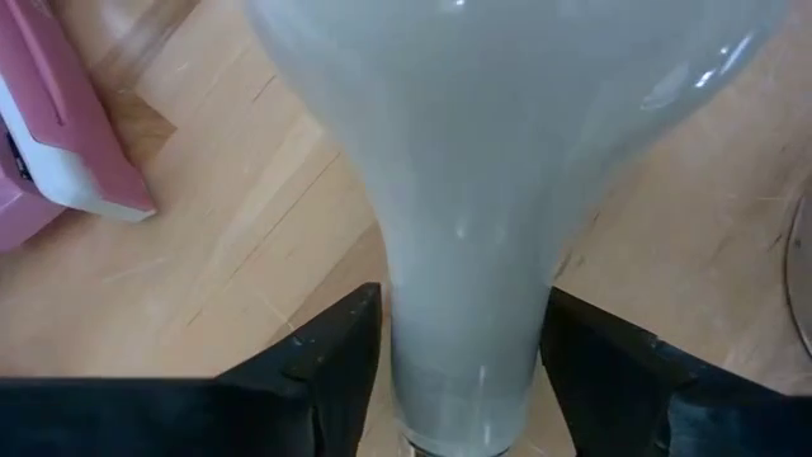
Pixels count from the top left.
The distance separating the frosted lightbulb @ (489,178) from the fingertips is 4.0 cm.
